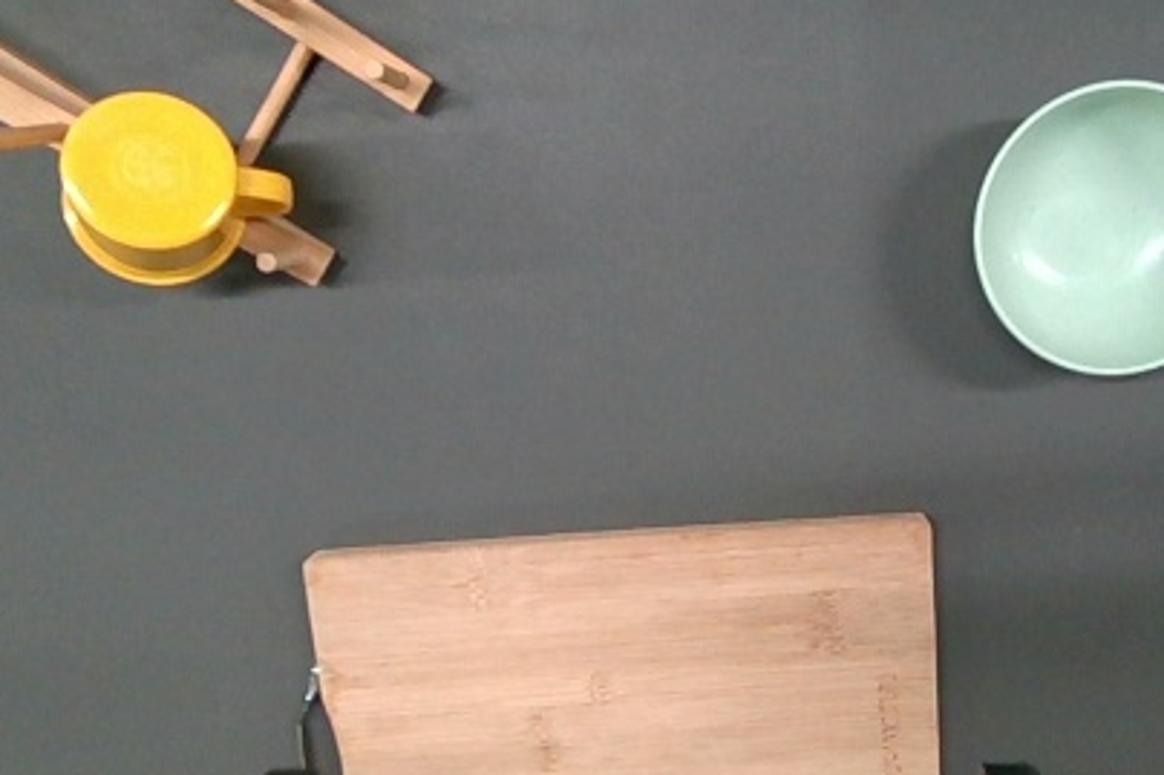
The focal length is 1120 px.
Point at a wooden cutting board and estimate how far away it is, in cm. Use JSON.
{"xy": [649, 736], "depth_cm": 60.4}
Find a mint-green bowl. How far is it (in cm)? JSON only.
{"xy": [1116, 217], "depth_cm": 55.5}
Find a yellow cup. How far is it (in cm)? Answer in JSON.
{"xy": [157, 200], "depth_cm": 46.0}
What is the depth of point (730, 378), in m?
0.582
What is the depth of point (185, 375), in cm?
58.1
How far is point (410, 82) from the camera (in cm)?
53.7
